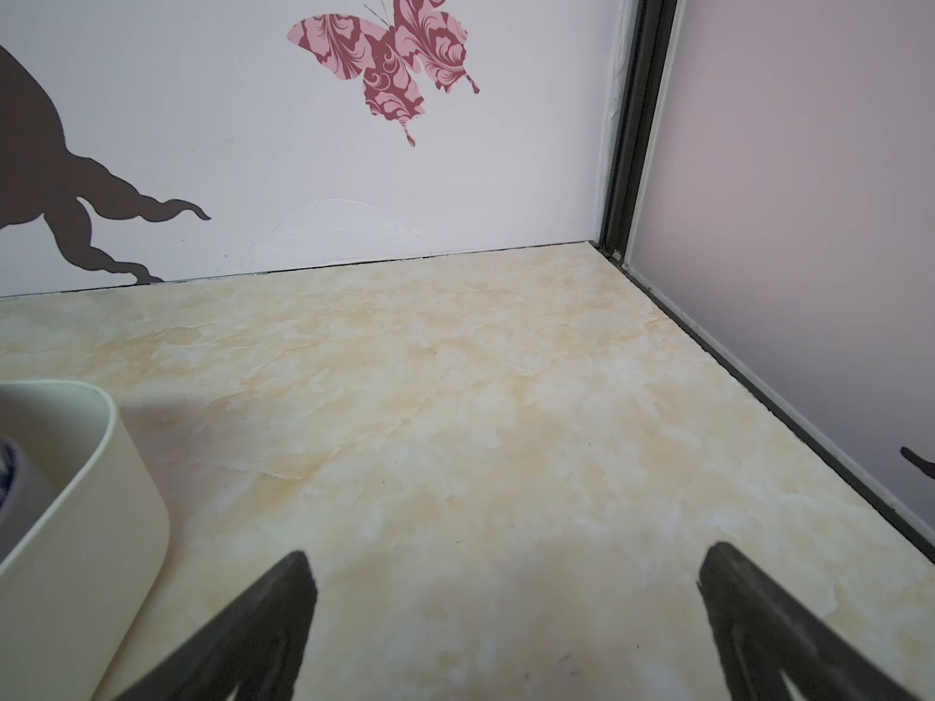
The cream plastic bin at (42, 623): lateral and vertical shift needed to align the TCP?
a) left: 15.1 centimetres, up: 4.8 centimetres
b) right: 15.1 centimetres, up: 4.8 centimetres
c) right: 15.1 centimetres, down: 4.8 centimetres
d) left: 15.1 centimetres, down: 4.8 centimetres
d
How much more must the gripper move forward for its fingers to be level with the cream plastic bin in cm?
1.7 centimetres
